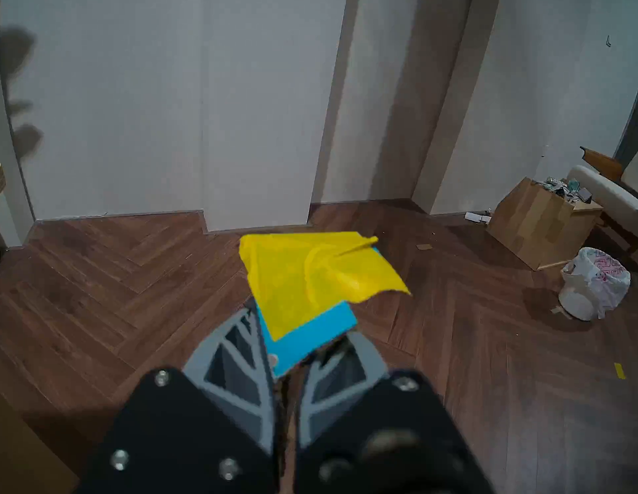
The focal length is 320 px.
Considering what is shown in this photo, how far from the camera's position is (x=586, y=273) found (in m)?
1.28

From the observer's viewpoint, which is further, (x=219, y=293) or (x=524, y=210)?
(x=524, y=210)

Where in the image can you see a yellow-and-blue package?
(301,276)

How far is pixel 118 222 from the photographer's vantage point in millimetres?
1362

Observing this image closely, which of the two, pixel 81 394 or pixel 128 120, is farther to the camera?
pixel 128 120

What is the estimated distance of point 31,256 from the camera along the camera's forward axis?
107.8 cm

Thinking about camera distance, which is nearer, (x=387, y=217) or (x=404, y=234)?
(x=404, y=234)

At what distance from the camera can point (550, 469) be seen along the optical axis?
0.80 meters

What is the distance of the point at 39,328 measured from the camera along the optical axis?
86.1cm

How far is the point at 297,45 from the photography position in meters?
1.10

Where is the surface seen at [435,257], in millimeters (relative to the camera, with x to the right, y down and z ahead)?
(565, 56, 1577)

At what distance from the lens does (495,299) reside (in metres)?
1.39

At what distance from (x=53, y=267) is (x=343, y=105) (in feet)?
4.76

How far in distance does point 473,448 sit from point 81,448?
100.7cm

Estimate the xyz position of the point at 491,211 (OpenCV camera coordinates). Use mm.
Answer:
(1167, -232, 2159)

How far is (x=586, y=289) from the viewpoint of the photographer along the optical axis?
1297mm

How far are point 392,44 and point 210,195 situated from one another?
111.3 cm

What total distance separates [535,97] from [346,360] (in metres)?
2.25
